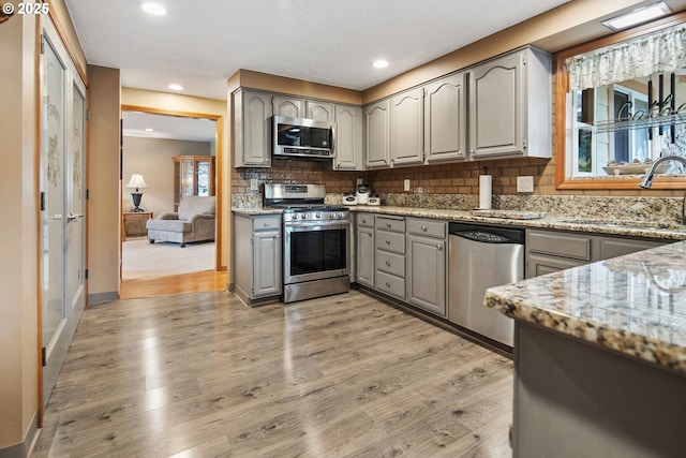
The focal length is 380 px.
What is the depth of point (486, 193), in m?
3.37
